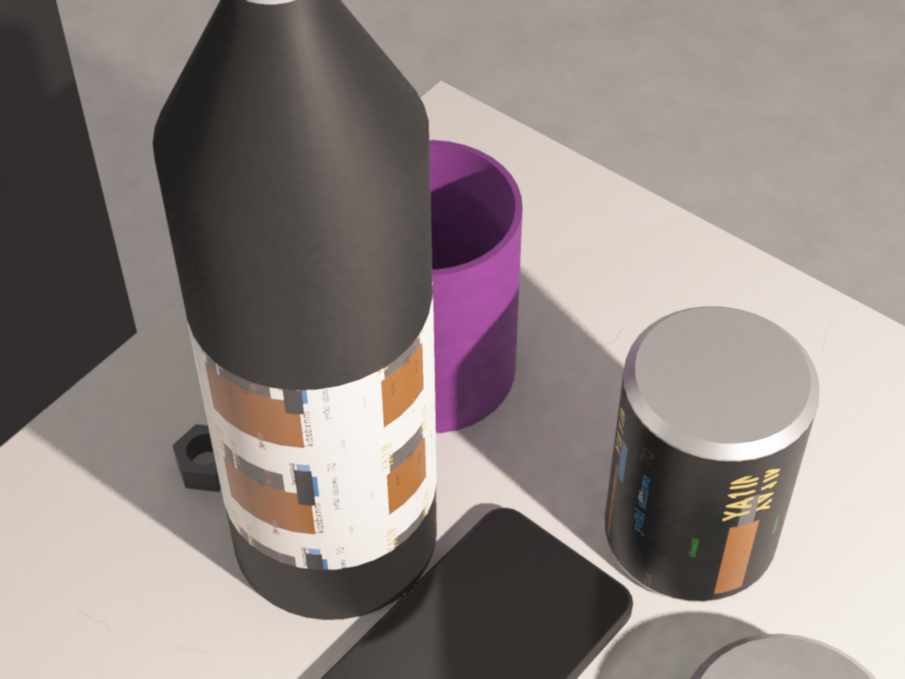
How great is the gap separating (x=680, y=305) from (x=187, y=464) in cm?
24.8

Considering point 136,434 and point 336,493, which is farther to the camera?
point 136,434

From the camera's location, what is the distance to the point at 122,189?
6.359 feet

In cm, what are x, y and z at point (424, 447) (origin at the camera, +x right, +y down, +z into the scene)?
(-1.1, 4.1, 60.4)

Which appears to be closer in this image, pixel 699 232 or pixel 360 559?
pixel 360 559

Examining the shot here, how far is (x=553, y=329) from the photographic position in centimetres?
75.4

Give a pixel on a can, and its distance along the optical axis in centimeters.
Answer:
(707,450), 57.6 centimeters

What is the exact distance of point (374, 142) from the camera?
1.563 feet

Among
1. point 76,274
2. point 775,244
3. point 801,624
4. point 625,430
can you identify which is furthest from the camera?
point 775,244

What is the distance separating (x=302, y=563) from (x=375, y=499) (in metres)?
0.048

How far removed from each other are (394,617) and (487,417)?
0.378 ft

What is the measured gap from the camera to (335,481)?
0.577 m

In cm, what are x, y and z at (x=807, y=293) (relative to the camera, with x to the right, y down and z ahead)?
(17.2, -2.3, 76.8)

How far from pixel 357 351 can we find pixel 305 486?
76 mm

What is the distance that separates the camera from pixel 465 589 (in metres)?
0.653

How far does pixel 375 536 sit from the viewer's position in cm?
61.4

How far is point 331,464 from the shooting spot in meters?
0.569

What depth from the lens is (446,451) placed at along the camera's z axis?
0.708 meters
